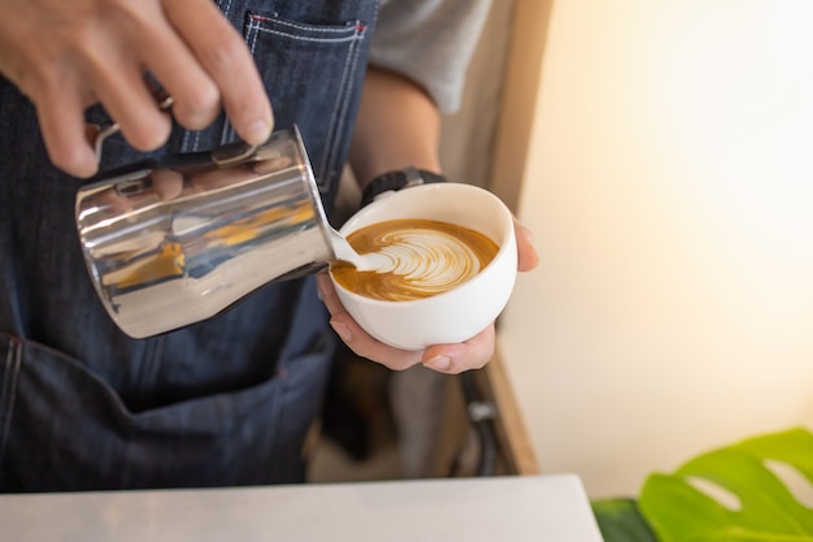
Question: please estimate depth for the stainless steel milk pitcher
In centimetres, please. A rough figure will do. Leave out the unit.
Answer: 52

Question: I'd like to know how much farther the wristwatch at x=398, y=182 is than the spot at pixel x=53, y=86 from where the camera is. In centimetres, please. A rough figure will do. Leave out the unit.
Answer: 20

Question: Find the difference in distance from the camera, the spot at pixel x=634, y=81 versus the spot at pixel x=72, y=34. In centimetres, please. A rough figure will do. Leave out the unit.
Answer: 23

Question: Would you say the white ceramic cup sits under 30 centimetres away from the camera? Yes or no?
Answer: No

Question: What's the camera's distance to the spot at pixel x=774, y=161 (centimetres)? A rough figure will do. Leave out the unit.
Answer: 64

Question: Straight-line distance, the wristwatch at x=398, y=182 to the stainless steel milk pitcher at x=201, y=230 (centimetres)? A rough figure will do. Leave out the unit.
Answer: 18

